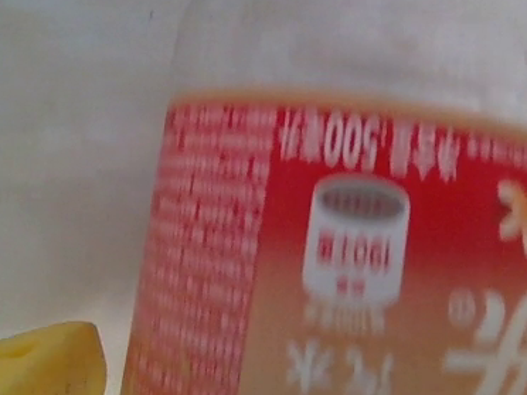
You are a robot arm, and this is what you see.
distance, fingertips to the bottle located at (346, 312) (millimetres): 41
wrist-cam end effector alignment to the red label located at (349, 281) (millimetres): 2 right; 35 up
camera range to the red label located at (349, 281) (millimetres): 58
